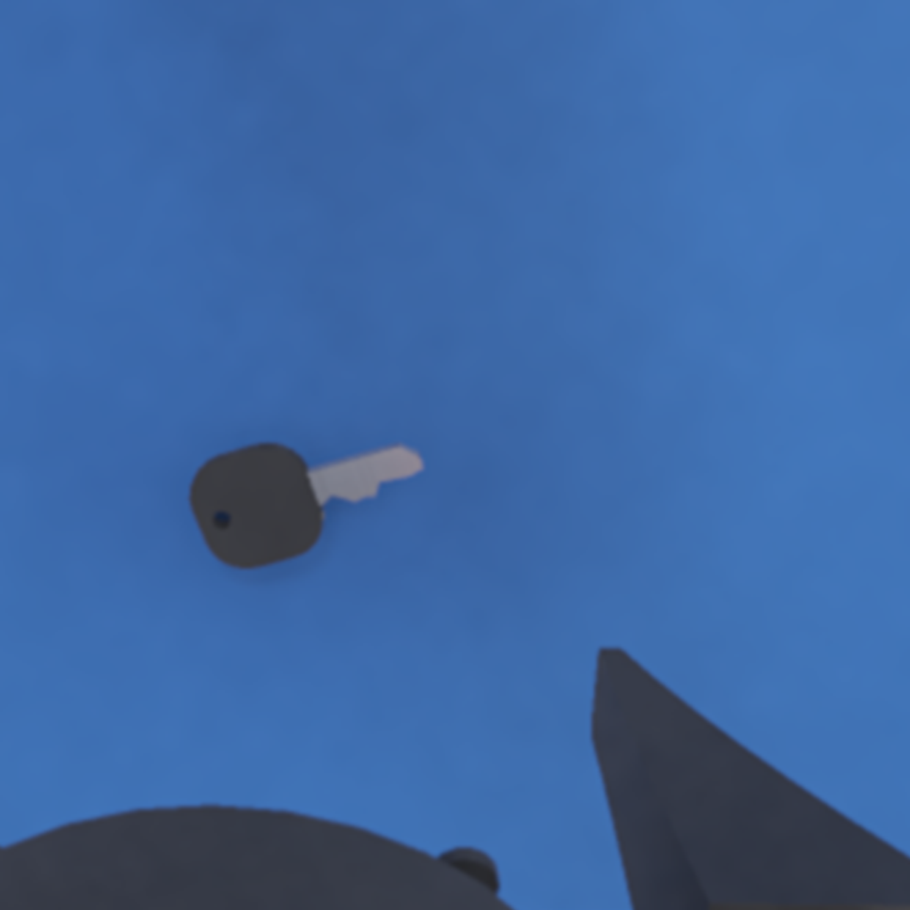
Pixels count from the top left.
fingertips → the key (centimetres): 9.0
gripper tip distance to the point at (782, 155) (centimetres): 13.1
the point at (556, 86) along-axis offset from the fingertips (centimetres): 9.1
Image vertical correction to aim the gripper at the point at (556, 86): up
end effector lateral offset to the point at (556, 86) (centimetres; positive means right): 4.2
